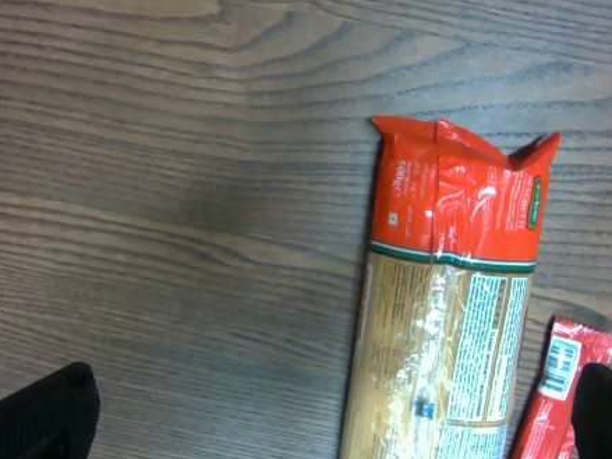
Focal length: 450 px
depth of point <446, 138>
The depth is 22.1 cm.
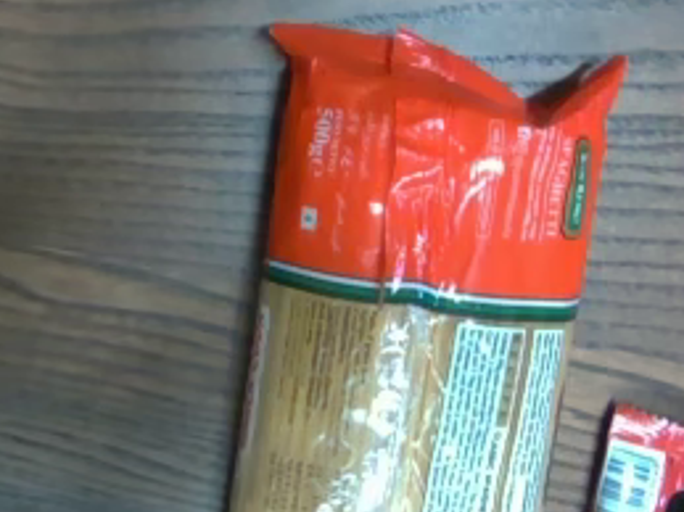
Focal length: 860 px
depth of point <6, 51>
The depth is 22.7 cm.
